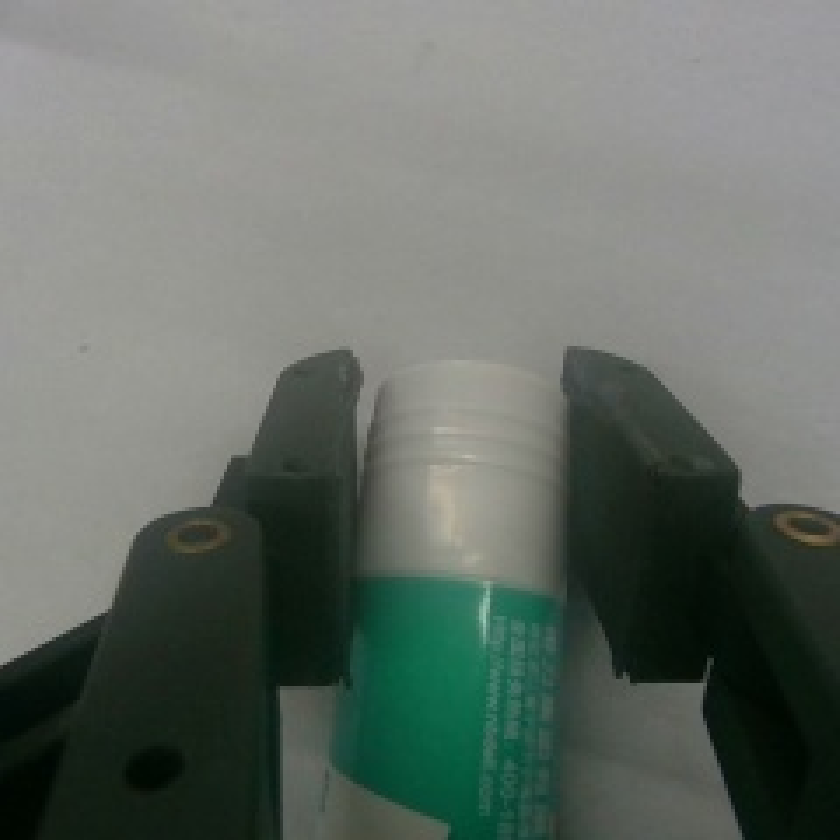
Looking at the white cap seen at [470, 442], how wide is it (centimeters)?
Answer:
2.3 centimeters.
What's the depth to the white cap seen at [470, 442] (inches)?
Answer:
3.4 inches.
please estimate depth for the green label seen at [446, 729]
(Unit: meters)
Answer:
0.075 meters.
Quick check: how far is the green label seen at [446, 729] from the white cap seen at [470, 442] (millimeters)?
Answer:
31 millimeters.
